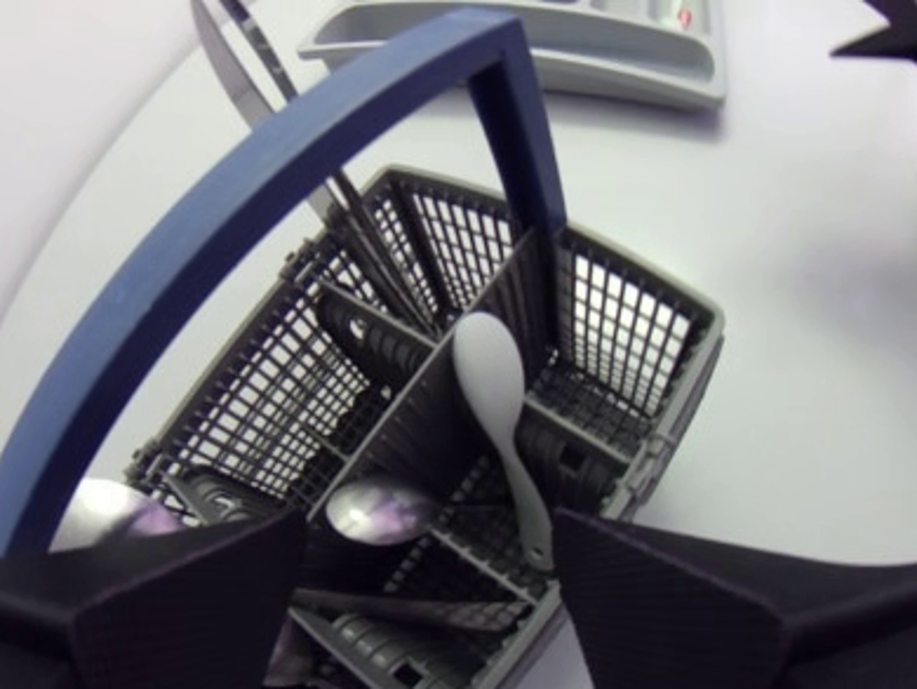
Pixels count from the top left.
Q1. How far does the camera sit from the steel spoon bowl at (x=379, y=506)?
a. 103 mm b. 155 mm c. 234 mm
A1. b

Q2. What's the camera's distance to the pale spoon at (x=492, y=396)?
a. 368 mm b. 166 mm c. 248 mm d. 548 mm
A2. b

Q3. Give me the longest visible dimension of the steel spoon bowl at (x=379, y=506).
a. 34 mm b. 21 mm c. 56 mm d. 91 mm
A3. a

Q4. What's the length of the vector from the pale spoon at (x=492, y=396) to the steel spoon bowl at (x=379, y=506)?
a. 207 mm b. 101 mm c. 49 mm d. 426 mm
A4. c

